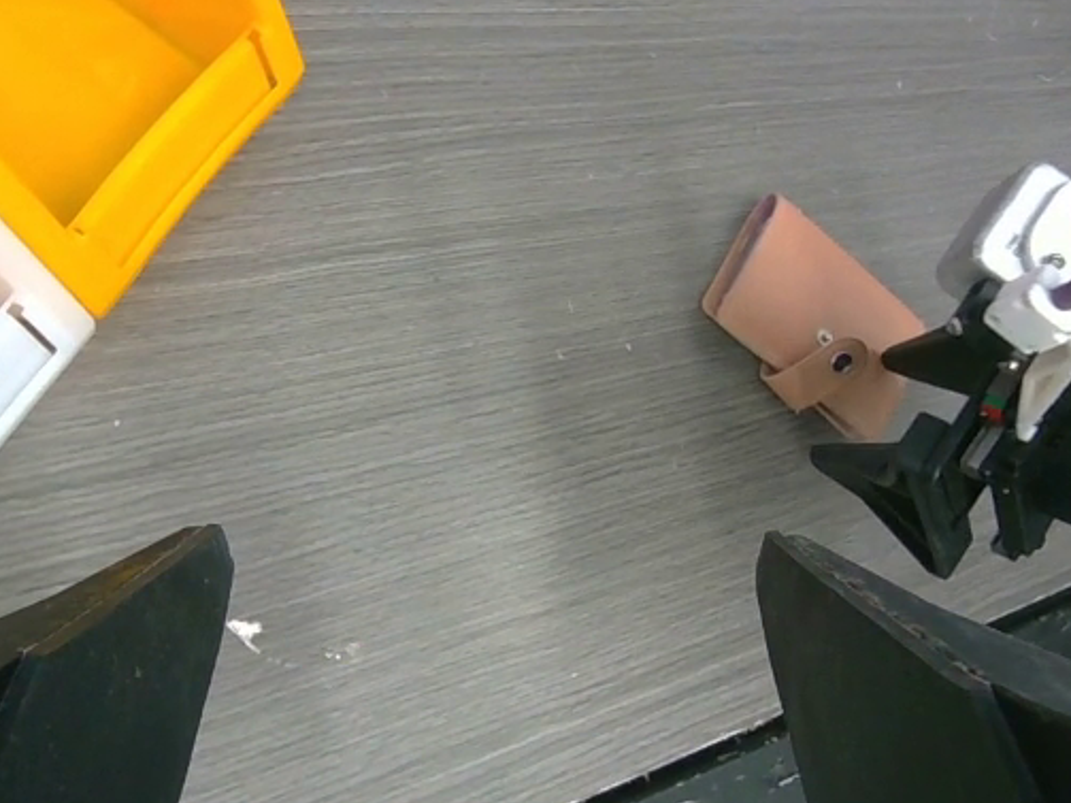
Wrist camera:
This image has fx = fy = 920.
Q1. how long is the card holder
Give it in centimeters.
A1. Best guess, 11.1 cm.

